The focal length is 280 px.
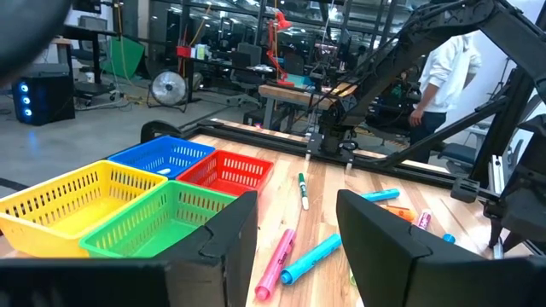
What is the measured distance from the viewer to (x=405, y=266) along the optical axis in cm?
6.2

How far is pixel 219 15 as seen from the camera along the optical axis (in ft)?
13.340

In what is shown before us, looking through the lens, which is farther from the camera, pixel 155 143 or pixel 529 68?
pixel 155 143

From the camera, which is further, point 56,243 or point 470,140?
point 470,140

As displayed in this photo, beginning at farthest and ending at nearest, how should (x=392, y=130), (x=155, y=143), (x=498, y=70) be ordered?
(x=498, y=70) > (x=392, y=130) > (x=155, y=143)

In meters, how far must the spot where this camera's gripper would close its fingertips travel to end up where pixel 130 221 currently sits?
0.271

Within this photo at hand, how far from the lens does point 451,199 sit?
625 millimetres

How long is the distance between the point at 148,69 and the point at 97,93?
134.6 cm

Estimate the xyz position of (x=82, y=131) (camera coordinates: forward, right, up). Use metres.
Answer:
(2.862, -2.011, 0.256)

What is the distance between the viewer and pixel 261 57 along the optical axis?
11.993 feet

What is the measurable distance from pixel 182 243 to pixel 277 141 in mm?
725

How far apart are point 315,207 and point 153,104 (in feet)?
14.210

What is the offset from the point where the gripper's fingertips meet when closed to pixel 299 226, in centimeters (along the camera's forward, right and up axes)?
(32.2, 2.8, -9.0)

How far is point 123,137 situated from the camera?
9.479 ft

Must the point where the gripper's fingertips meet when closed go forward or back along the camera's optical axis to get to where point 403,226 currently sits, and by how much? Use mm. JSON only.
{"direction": "back", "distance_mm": 36}

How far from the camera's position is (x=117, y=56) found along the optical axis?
4.434m

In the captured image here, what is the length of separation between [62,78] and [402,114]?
3.398 meters

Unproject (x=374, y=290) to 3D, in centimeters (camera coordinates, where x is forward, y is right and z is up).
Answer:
(7.8, 2.8, -3.8)

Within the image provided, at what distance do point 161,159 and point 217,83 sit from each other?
4767mm

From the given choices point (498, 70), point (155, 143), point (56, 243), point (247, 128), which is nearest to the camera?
point (56, 243)

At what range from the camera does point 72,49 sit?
3.500 metres

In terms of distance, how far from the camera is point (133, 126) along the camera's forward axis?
3242 mm

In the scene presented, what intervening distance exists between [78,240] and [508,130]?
79.7 centimetres

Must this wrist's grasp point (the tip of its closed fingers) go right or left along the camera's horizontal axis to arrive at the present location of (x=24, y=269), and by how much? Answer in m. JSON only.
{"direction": "left", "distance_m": 0.042}

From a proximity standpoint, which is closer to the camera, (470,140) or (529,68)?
(529,68)

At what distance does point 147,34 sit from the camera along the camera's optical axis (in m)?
4.328

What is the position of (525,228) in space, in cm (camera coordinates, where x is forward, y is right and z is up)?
(35.1, 32.3, -9.2)
